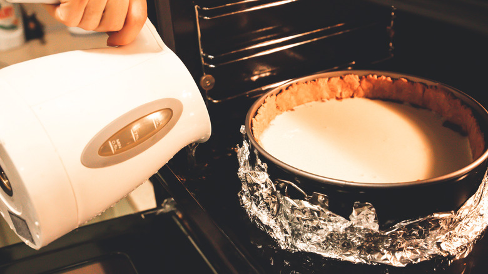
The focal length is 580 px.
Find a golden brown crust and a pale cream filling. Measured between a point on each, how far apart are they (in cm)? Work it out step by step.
Golden brown crust: pixel (372, 91), depth ≈ 61.5 cm
Pale cream filling: pixel (366, 141), depth ≈ 55.8 cm
Gap across the image ≈ 5.6 cm
Depth gap = 61.5 − 55.8 = 5.7 cm
Total distance = √(gap across the image² + depth gap²) = √(5.6² + 5.7²) = 8.0 cm
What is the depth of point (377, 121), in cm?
58.9
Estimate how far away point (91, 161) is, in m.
0.420
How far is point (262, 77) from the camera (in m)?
0.608
